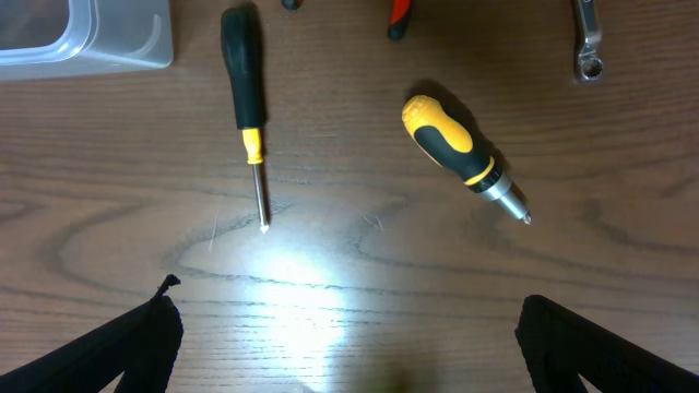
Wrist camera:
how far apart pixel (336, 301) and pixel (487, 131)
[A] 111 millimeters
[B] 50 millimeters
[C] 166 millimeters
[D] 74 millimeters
[C] 166 millimeters
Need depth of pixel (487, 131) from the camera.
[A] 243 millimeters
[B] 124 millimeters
[A] 243 millimeters
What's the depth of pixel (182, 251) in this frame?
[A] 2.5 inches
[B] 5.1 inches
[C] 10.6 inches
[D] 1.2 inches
[C] 10.6 inches
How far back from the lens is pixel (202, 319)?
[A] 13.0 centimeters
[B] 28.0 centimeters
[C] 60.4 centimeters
[B] 28.0 centimeters
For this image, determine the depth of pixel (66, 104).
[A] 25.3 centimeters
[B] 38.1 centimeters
[A] 25.3 centimeters
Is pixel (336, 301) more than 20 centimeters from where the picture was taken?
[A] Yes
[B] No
[A] Yes
